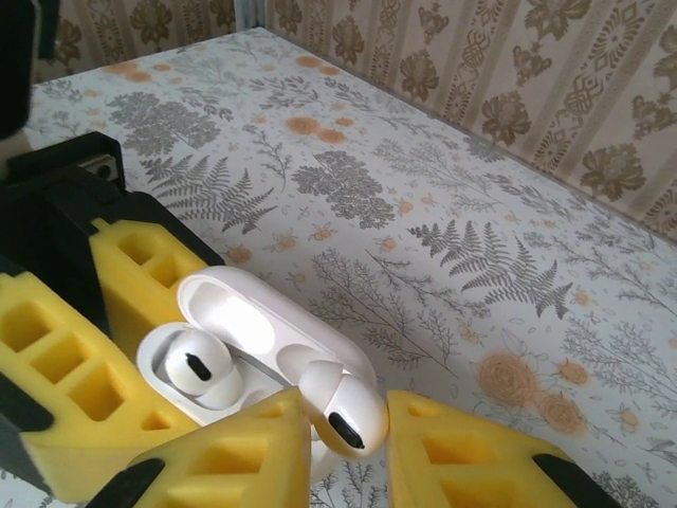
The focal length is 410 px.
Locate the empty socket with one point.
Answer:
(260, 398)

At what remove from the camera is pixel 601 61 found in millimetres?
430

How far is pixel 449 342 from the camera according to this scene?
326 mm

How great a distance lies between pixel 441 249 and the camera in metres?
0.393

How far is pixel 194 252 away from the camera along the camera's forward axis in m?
0.129

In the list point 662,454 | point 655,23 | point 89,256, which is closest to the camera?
point 89,256

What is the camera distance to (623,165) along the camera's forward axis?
0.463 metres

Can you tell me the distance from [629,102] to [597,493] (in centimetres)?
50.1

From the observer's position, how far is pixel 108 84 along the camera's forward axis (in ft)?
1.749

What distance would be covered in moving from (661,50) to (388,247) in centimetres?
32.4

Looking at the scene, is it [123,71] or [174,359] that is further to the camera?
[123,71]

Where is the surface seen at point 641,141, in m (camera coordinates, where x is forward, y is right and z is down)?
(0.439, 0.323, -0.121)

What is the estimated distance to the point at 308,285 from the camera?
34.9 centimetres

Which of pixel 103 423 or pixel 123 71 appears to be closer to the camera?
pixel 103 423

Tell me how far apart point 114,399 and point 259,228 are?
0.960ft

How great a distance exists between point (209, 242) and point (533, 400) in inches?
11.50

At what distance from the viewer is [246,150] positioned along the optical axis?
46.6cm

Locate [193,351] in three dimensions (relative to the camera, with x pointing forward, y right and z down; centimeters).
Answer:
(9.9, -3.6, 2.4)
